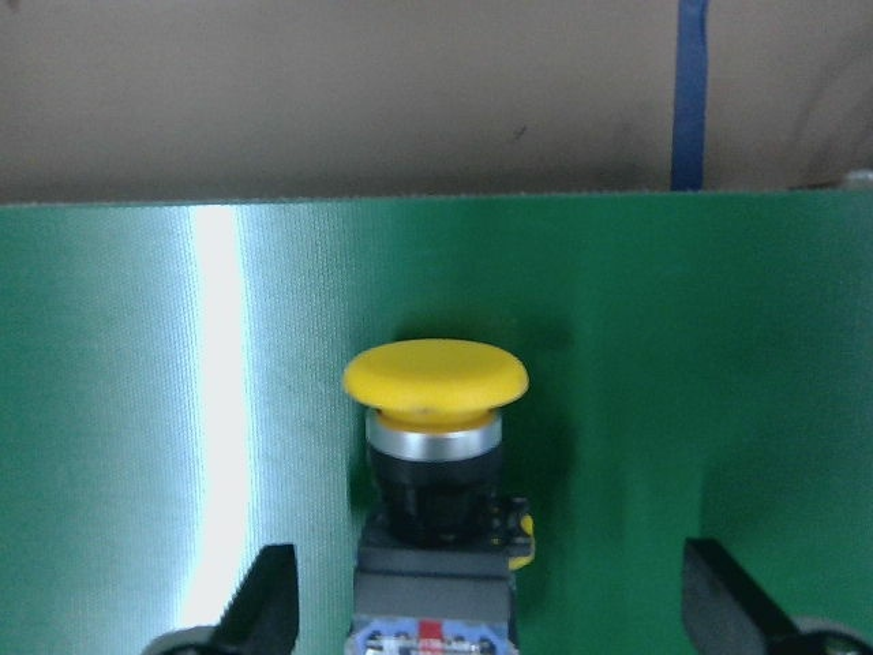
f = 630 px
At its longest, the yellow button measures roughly 4.0 centimetres.
